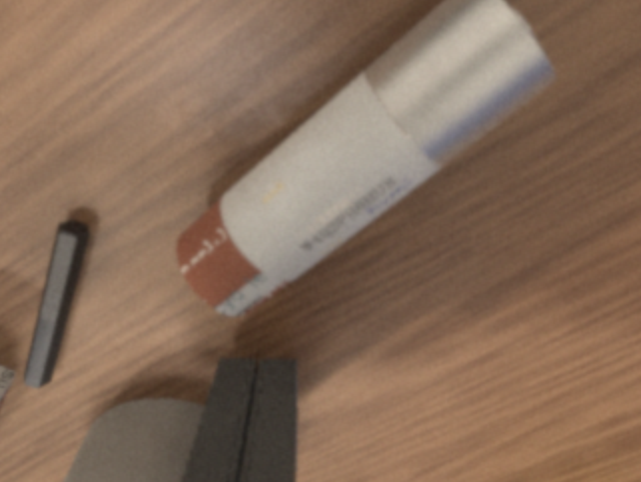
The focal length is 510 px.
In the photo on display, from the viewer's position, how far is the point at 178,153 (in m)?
0.102

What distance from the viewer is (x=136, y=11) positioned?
0.088 m

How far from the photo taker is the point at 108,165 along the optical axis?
104 mm

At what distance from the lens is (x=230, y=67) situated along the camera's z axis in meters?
0.093

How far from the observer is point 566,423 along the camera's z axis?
142 millimetres

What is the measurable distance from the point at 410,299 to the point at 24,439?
0.373ft

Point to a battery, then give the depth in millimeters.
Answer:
[366, 149], 79 millimeters

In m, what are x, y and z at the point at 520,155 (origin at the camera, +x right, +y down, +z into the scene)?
(0.040, -0.017, 0.100)

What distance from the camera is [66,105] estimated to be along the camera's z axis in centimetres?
9.8

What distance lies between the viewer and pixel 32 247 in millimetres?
115

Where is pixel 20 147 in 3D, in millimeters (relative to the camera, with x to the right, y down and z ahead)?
(-59, -19, 103)

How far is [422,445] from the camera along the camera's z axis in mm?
148
